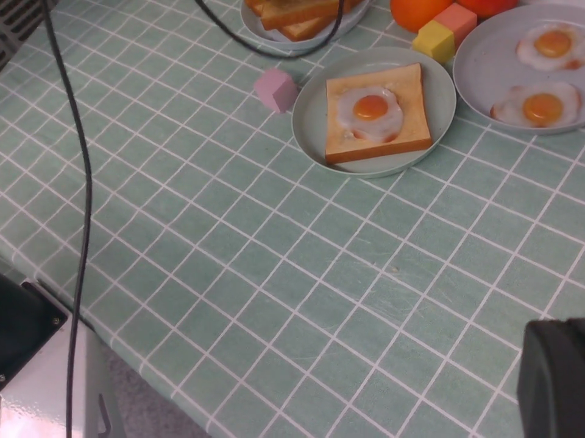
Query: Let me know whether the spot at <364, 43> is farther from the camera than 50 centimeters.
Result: Yes.
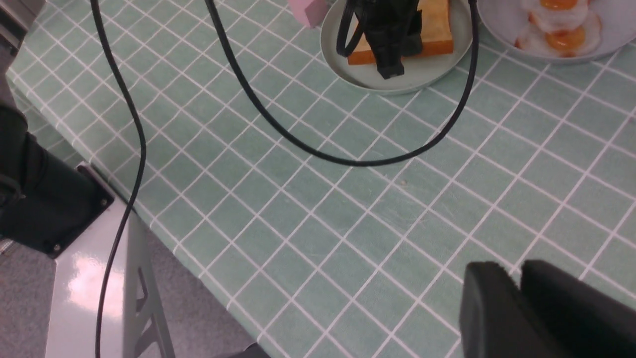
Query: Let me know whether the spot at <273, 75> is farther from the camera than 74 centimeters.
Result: No.
